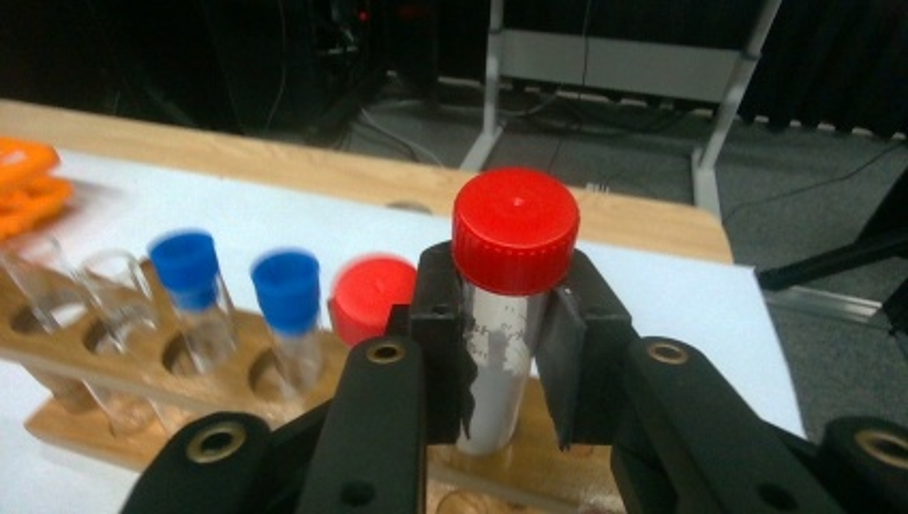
From where the picture was taken, the red cap at (506,230) is about 73 millimeters away.
Side to side, the width of the blue cap at (285,270) is about 14 millimeters.
The estimate for the length of the blue cap at (285,270) is 21 millimeters.
